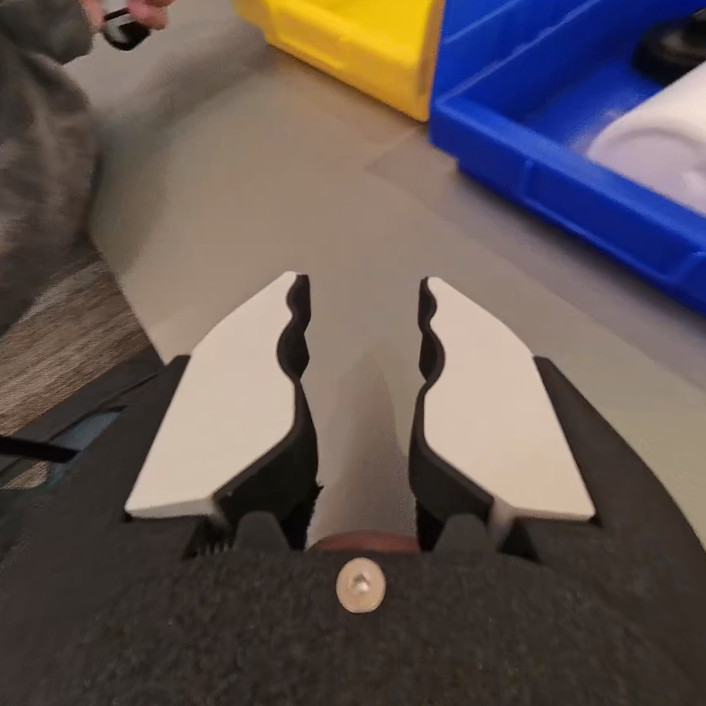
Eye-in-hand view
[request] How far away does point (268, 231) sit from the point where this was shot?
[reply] 23.2 centimeters
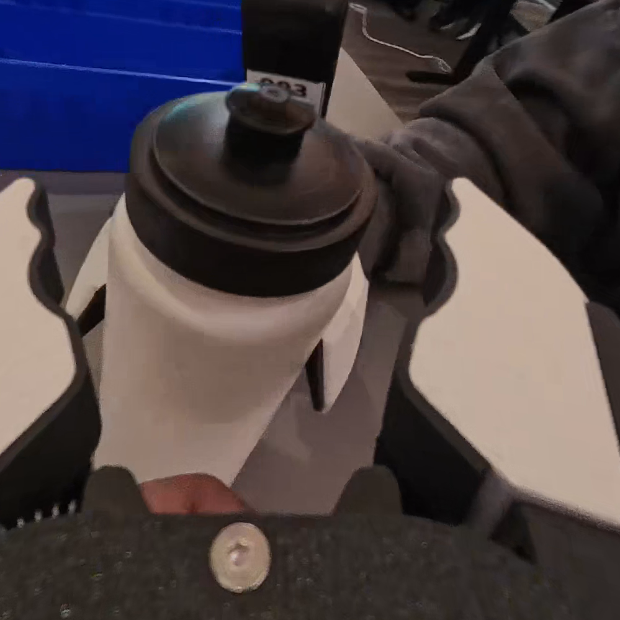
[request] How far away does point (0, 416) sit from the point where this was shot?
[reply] 6.6 centimeters
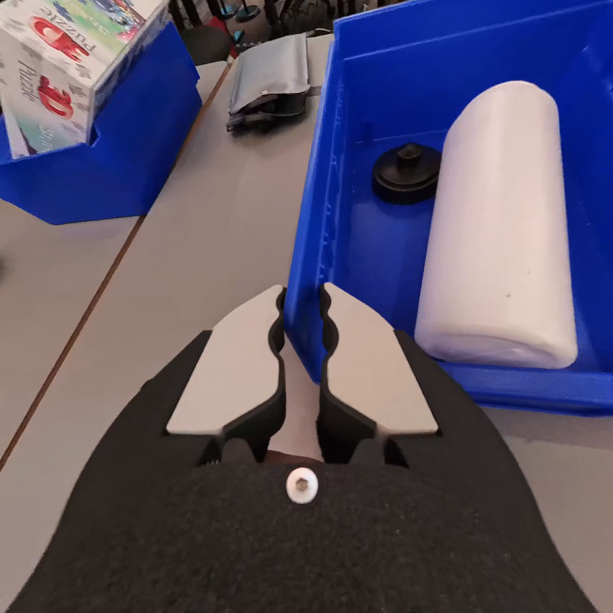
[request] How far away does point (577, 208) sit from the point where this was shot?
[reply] 20.1 centimeters
